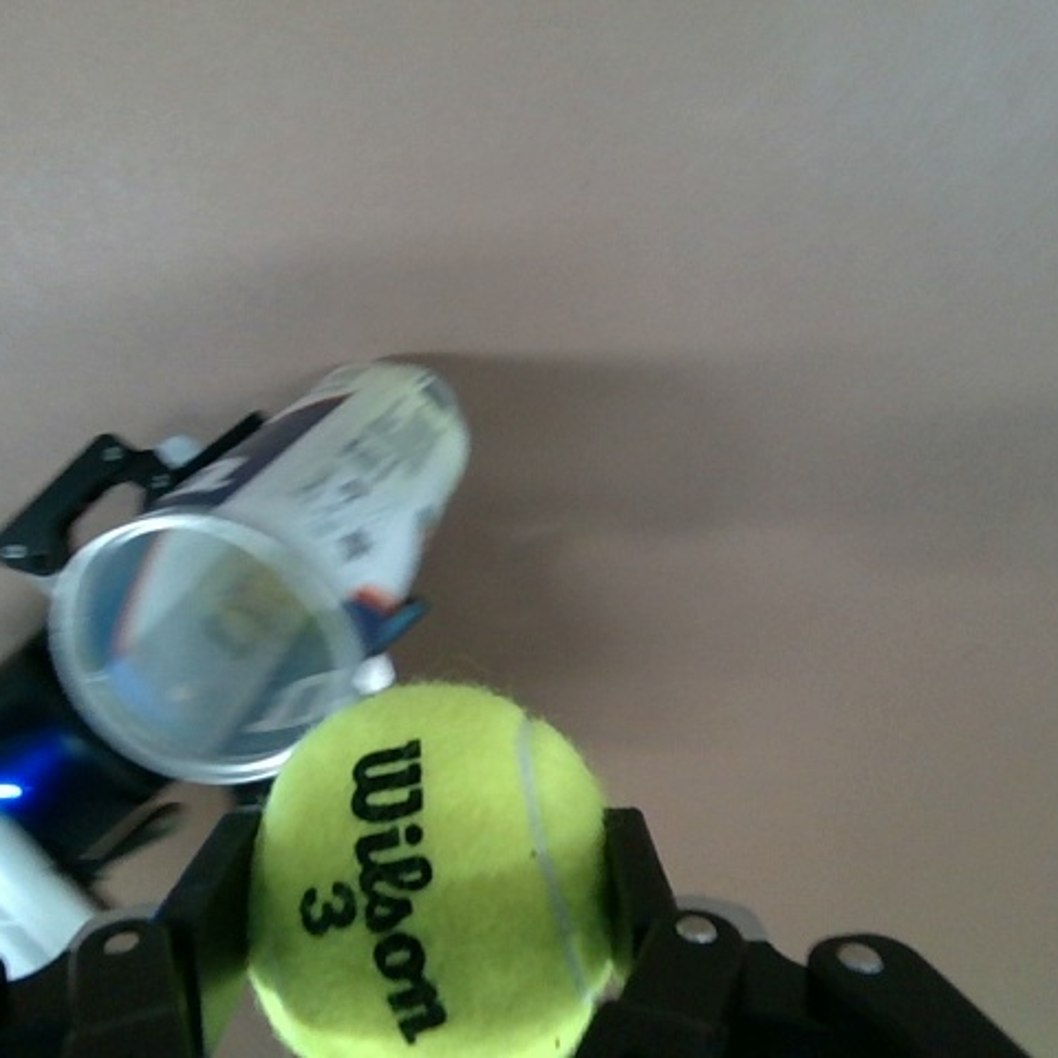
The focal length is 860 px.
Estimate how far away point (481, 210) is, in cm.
36.1
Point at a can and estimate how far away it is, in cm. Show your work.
Pixel: (214, 622)
Opposite edges: (206, 468), (354, 680)
Apparent size = sqrt((354 - 206)^2 + (680 - 468)^2) = 259 px
Actual size ≈ 7.2 cm
Depth = focal length * actual size / apparent size = 860 * 7.2 / 259 = 23.9 cm
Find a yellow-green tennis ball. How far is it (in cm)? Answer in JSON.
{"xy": [430, 924], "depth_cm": 12.7}
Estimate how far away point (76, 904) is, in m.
0.314
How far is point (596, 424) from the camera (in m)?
0.389
